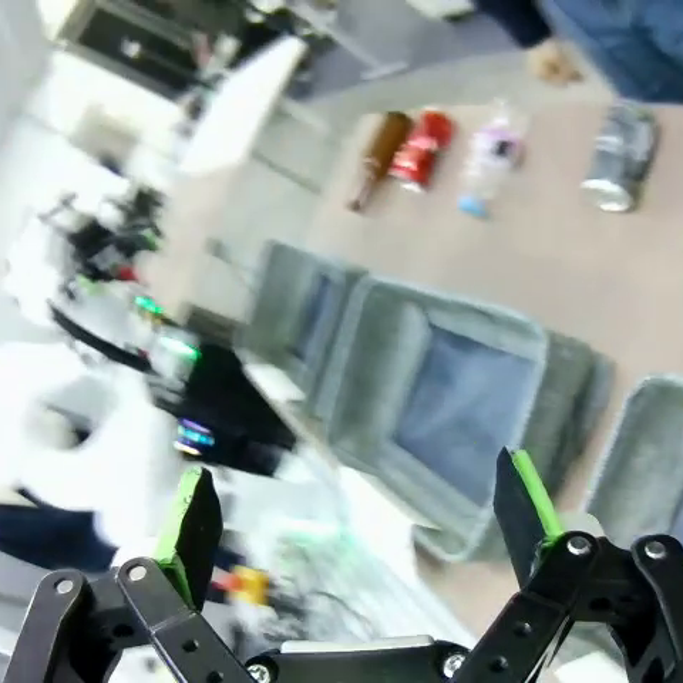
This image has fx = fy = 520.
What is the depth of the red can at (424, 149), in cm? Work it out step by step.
Physical size ≈ 5.3 cm
Edge pixels: (407, 141), (438, 156)
Size in the image = √((438 − 407)² + (156 − 141)²) = 34 px
Depth = focal length × physical size / size in the image = 520 × 5.3 / 34 = 81.1 cm
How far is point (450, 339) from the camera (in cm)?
62.0
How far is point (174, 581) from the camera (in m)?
0.103
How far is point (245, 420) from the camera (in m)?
2.120
